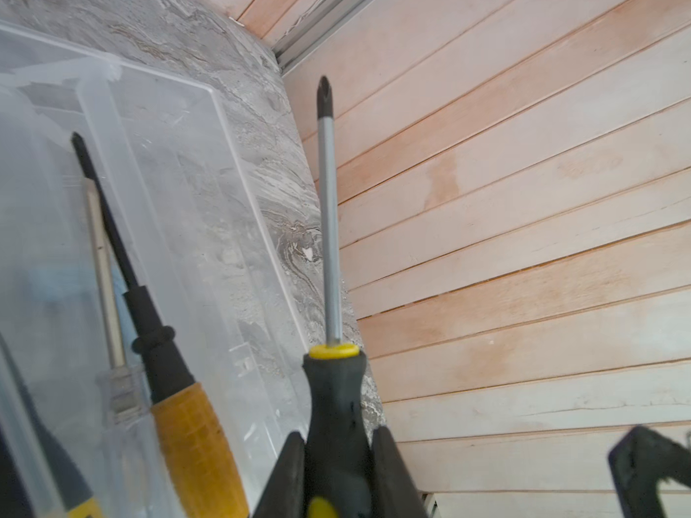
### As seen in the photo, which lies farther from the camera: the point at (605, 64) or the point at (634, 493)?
The point at (605, 64).

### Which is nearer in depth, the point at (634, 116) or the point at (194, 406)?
The point at (194, 406).

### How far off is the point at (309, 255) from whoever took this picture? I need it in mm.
Approximately 444 millimetres.

